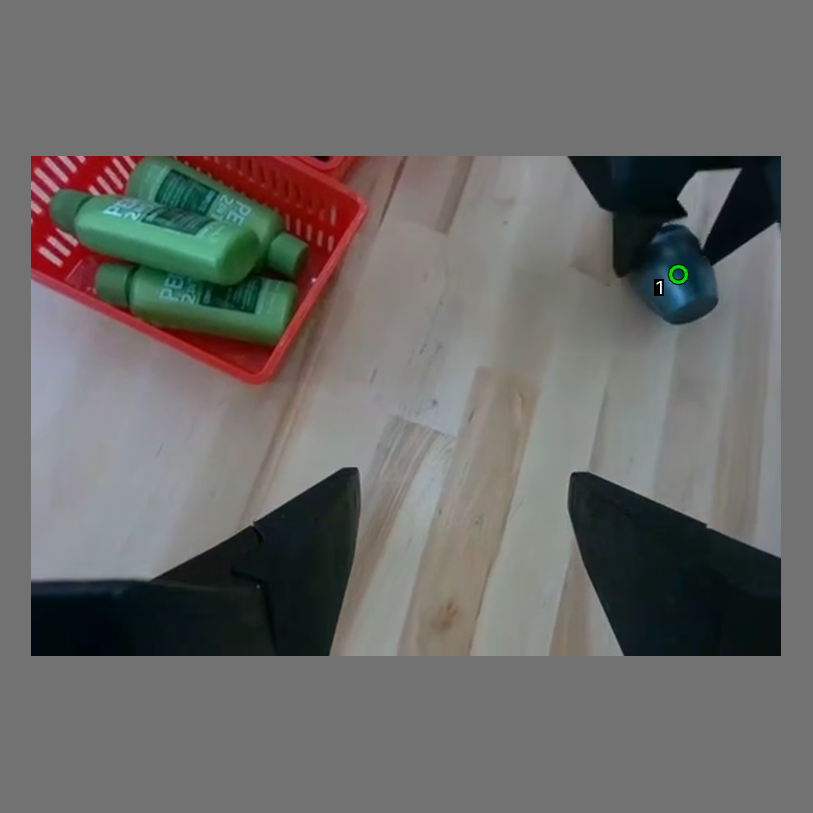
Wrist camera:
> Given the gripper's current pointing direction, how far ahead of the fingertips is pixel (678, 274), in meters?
0.202 m
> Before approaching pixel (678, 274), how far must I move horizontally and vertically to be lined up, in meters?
0.151 m right, then 0.040 m up
